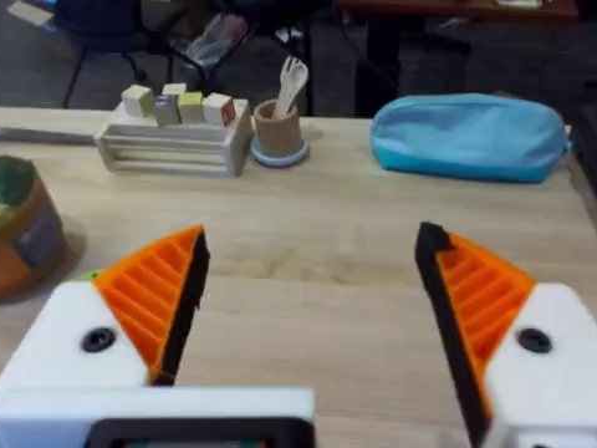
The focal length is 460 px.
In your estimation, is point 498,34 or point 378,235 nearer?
point 378,235

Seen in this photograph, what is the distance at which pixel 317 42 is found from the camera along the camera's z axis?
2899mm

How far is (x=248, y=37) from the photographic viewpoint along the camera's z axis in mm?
2738

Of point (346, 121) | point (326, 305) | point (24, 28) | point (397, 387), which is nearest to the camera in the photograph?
point (397, 387)

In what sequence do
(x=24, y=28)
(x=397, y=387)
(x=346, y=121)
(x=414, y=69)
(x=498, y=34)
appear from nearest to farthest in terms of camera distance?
(x=397, y=387), (x=346, y=121), (x=414, y=69), (x=498, y=34), (x=24, y=28)

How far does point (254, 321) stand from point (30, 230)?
0.238 metres

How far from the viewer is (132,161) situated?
628 mm

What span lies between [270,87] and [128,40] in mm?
796

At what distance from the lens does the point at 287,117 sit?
0.576 metres

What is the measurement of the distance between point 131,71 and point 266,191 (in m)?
2.419

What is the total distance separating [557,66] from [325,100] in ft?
4.421

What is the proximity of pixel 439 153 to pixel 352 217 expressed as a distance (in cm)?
13.9

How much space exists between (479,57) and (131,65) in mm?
2024

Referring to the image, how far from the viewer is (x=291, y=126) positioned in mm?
584

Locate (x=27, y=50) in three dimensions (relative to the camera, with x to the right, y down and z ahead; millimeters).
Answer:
(-1704, -1095, 2871)

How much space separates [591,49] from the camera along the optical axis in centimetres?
265.2

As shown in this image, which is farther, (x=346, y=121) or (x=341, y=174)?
(x=346, y=121)

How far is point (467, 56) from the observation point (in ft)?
8.635

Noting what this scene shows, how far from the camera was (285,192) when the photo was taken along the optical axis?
0.582 m

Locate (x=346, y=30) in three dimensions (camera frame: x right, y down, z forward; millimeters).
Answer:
(318, -1288, 3003)

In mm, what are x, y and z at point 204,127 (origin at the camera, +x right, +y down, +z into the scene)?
(-123, -126, 596)

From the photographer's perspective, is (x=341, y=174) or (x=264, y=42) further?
(x=264, y=42)

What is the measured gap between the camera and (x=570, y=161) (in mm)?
599
